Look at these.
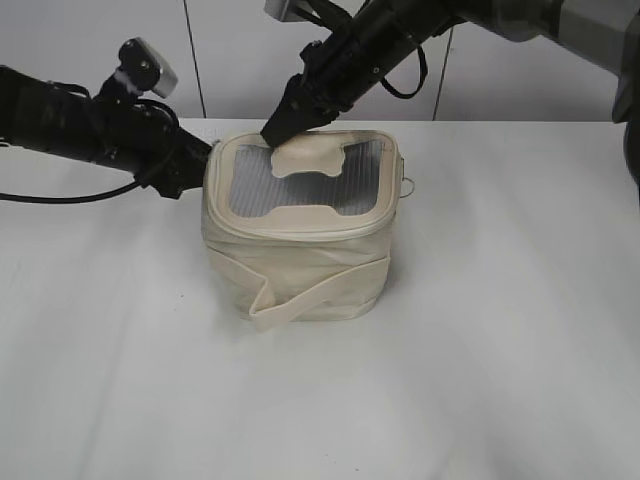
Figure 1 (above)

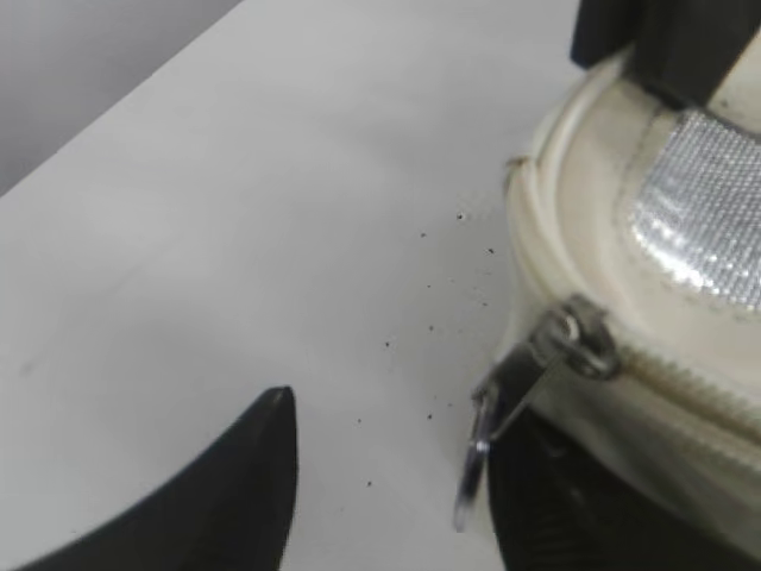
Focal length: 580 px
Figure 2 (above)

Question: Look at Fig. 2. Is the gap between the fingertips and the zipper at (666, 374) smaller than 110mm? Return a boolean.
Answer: True

